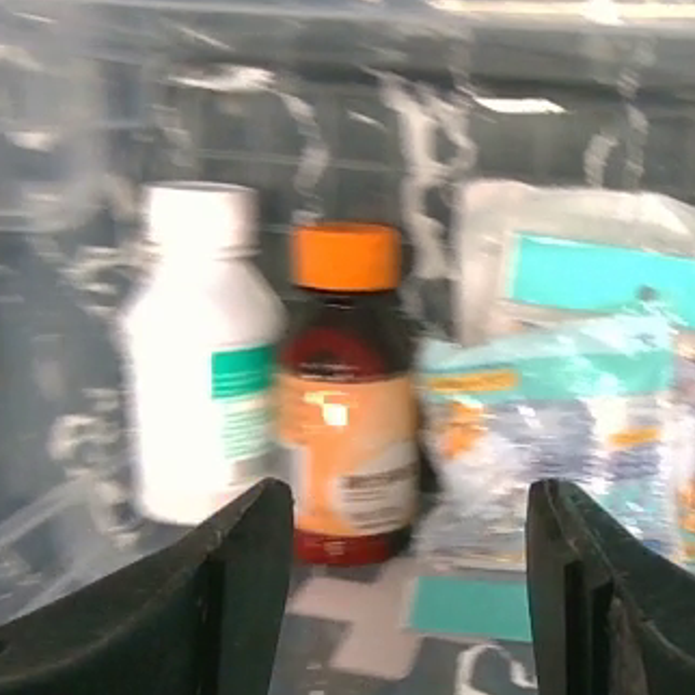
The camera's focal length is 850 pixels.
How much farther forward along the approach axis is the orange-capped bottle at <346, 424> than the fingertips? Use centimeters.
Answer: ~6.6 centimeters
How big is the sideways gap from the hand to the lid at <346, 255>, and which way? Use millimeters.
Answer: 20 millimeters left
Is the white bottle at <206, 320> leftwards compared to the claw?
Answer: yes
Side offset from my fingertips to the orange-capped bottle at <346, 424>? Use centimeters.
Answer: 2.1 centimeters left
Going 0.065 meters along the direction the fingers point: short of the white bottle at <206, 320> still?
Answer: yes
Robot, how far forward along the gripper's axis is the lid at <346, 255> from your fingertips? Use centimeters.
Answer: ~9.9 centimeters
